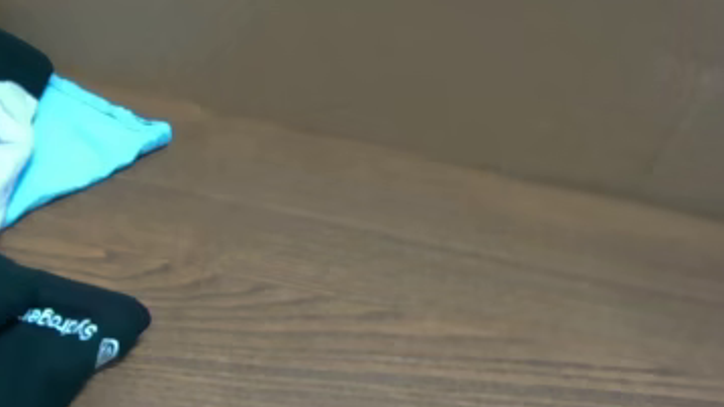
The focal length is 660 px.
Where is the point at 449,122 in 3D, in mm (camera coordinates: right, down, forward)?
(79, -75, 630)

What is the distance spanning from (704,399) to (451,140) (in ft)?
0.990

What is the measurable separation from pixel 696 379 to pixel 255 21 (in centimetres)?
42.0

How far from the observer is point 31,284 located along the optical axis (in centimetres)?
31.0

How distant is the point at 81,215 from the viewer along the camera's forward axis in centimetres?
40.3

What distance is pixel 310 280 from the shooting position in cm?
41.6

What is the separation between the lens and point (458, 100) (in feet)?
2.029

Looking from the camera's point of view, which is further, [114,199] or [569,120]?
[569,120]

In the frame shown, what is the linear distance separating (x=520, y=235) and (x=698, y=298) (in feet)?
0.457

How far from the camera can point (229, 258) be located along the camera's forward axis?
0.411 meters

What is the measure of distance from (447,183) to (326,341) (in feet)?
0.879

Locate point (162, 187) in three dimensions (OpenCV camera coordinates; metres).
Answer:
(-0.144, -0.012, 0.460)

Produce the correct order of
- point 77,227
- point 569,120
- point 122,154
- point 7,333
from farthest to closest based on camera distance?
point 569,120
point 122,154
point 77,227
point 7,333

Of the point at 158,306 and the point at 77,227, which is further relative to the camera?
the point at 77,227

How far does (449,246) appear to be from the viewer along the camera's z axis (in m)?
0.505

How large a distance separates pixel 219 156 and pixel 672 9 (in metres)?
0.398

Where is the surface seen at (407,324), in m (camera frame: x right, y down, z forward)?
(0.026, 0.074, 0.406)

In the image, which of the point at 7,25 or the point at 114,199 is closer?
the point at 114,199

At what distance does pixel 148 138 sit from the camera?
1.641 ft

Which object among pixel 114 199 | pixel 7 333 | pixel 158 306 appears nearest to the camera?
pixel 7 333

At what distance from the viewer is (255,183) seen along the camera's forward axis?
50.4cm

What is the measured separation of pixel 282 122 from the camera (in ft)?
2.016

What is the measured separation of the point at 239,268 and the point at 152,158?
0.460ft
